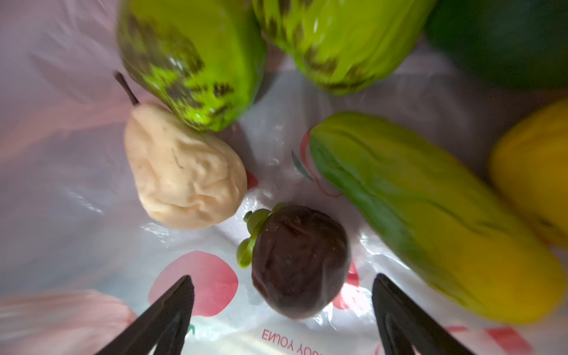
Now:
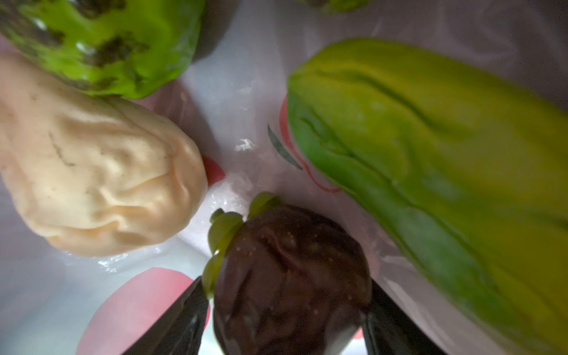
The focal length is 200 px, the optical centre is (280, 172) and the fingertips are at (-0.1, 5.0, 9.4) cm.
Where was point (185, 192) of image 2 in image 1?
[237, 190]
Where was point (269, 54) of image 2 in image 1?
[296, 108]
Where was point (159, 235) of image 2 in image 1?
[219, 216]
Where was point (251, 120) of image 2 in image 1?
[280, 146]
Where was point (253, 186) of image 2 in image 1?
[278, 190]
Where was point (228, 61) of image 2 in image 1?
[268, 109]
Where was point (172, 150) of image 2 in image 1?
[230, 163]
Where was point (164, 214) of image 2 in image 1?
[225, 203]
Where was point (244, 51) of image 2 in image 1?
[280, 103]
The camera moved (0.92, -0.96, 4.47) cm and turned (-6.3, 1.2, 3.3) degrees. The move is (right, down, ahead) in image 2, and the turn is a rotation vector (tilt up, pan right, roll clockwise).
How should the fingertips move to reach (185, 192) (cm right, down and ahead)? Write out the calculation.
In image 1: (237, 190)
Lens distortion: small
With the camera's turn undone = (237, 190) rotated by (6.3, -1.2, -3.3) degrees = (233, 171)
Parallax in x = 233 - 185 = 48 px
Pixels from centre = 233 - 280 = -47 px
Depth = (focal length × move right - pixels from centre × move ahead) / parallax = (200 × 0.92 - (-47) × 4.47) / 48 = (184 - (-210.09)) / 48 = 394.09 / 48 = 8.2 cm
Right of the camera = (x - centre x) × depth / focal length = (185 - 280) × 8.2 / 200 = -3.9 cm
Down from the camera = (y - centre y) × depth / focal length = (192 - 172) × 8.2 / 200 = 0.8 cm
Offset = (right, down, depth) - fingertips = (-3.9, 0.8, 8.2) - (-0.1, 5.0, 9.4) = (-3.8, -4.2, -1.2) cm
Between the fingers? no
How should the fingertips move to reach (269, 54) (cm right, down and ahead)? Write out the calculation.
In image 1: (296, 108)
Lens distortion: small
With the camera's turn undone = (296, 108) rotated by (6.3, -1.2, -3.3) degrees = (288, 82)
Parallax in y = 82 - 54 = 28 px
Pixels from centre = 82 - 172 = -90 px
Depth = (focal length × move down - pixels from centre × move ahead) / parallax = (200 × (-0.96) - (-90) × 4.47) / 28 = (-192 - (-402.3)) / 28 = 210.3 / 28 = 7.5 cm
Right of the camera ≈ -0.4 cm
Down from the camera ≈ -4.1 cm
Offset = (right, down, depth) - fingertips = (-0.4, -4.1, 7.5) - (-0.1, 5.0, 9.4) = (-0.3, -9.1, -1.9) cm
Between the fingers? no
